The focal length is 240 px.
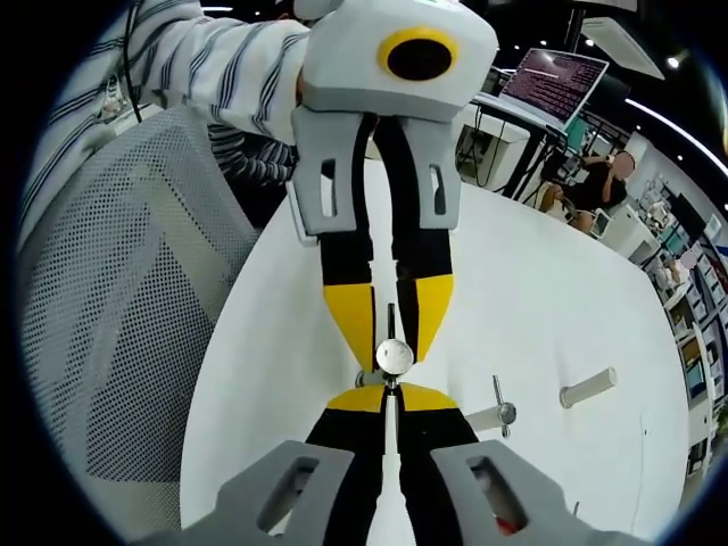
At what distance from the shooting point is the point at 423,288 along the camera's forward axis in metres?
0.110

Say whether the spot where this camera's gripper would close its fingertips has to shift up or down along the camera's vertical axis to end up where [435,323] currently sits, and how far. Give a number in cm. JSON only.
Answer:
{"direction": "up", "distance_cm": 4.0}

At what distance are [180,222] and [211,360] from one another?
0.116 meters

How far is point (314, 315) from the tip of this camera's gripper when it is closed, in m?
0.090

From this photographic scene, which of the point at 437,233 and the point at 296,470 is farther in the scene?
the point at 437,233

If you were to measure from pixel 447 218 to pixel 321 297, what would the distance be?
0.128 metres

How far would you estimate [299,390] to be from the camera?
14.8cm

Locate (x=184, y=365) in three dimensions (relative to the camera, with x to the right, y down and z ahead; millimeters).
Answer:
(-167, 75, 145)

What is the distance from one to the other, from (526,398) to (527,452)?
52mm

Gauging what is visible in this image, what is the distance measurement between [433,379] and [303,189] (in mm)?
158

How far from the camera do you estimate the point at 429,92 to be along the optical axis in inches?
3.01

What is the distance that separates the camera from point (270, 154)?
645 millimetres

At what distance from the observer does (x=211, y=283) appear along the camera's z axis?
7.16 inches

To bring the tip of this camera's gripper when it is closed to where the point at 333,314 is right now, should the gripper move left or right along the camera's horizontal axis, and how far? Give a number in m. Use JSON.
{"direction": "left", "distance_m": 0.023}

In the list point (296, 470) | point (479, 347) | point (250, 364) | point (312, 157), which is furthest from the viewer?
point (479, 347)

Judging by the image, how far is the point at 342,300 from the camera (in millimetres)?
99

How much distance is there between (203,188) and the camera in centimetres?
16.2

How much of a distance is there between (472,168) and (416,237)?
7.605 feet

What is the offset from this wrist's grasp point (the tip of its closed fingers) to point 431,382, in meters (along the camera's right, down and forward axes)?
(0.035, 0.018, 0.045)

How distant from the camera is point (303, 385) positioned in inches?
5.96

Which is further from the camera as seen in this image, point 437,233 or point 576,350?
point 576,350

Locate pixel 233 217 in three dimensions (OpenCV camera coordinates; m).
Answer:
(-0.145, -0.060, 0.202)

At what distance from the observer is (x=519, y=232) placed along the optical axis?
0.335 meters

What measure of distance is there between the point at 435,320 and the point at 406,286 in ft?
0.070

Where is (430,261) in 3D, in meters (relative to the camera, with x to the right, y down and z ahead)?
(0.024, -0.008, 0.112)

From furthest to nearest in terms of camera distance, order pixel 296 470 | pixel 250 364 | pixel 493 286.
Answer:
pixel 493 286
pixel 250 364
pixel 296 470

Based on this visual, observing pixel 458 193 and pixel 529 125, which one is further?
pixel 529 125
